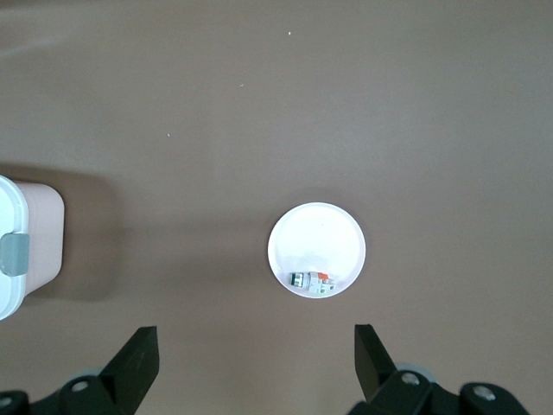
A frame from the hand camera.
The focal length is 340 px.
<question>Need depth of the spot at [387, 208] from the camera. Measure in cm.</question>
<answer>63.9 centimeters</answer>
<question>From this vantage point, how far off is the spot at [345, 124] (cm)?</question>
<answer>62.5 centimeters</answer>
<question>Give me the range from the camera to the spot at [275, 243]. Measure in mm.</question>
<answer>642 millimeters</answer>
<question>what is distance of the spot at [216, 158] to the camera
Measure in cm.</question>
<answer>63.8 centimeters</answer>
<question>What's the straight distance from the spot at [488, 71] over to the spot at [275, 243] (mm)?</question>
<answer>508 millimeters</answer>
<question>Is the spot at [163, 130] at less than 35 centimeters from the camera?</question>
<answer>no</answer>
